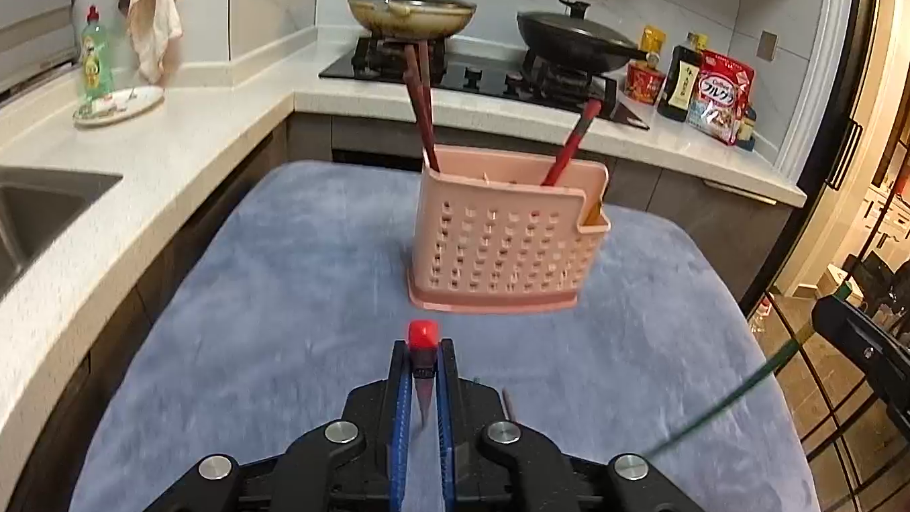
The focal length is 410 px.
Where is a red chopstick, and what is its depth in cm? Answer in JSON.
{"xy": [590, 110], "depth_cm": 35.8}
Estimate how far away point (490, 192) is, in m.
0.331
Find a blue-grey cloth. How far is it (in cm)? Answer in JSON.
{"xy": [292, 310], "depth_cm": 37.8}
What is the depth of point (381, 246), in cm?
47.5
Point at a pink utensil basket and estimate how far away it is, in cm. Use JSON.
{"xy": [501, 243], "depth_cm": 36.4}
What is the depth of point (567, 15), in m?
0.874
